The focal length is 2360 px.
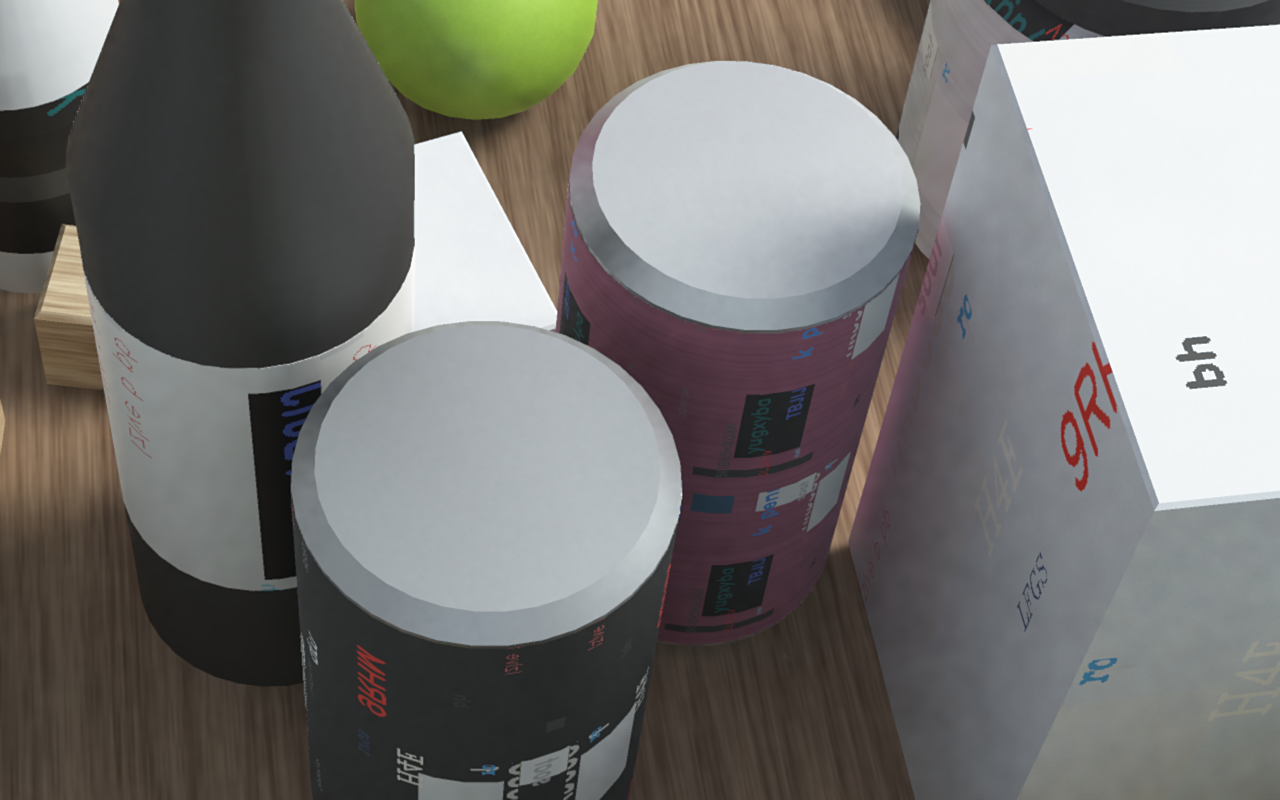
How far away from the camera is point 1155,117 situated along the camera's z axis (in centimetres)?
39.9

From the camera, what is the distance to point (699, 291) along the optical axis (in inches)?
16.58

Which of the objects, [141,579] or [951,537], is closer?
[951,537]

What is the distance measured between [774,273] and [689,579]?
91 mm

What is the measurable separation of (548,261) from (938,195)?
9.6 centimetres

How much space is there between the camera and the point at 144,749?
49.4cm

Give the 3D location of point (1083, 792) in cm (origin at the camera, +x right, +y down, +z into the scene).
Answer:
(8.2, 7.2, 43.4)

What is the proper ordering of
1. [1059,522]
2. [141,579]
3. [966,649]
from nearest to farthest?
1. [1059,522]
2. [966,649]
3. [141,579]

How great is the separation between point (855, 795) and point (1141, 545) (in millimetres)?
156

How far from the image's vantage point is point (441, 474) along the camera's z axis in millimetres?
394

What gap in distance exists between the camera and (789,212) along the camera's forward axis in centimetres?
43.3

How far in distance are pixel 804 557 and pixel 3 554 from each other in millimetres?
176

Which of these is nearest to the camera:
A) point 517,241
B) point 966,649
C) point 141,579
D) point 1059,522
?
point 1059,522

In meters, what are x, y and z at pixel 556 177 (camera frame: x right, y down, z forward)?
(-0.021, -0.056, 0.594)

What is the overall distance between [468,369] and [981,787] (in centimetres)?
13.2

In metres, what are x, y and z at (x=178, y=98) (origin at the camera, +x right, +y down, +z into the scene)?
(-0.073, -0.048, 0.374)

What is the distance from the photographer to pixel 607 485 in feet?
1.296

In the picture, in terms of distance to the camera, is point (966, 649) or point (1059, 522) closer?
point (1059, 522)

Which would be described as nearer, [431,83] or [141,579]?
[141,579]

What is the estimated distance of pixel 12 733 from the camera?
493 mm

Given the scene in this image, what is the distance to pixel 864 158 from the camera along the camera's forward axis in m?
0.442

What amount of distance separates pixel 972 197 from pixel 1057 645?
8.2cm

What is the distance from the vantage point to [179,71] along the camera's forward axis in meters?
0.371
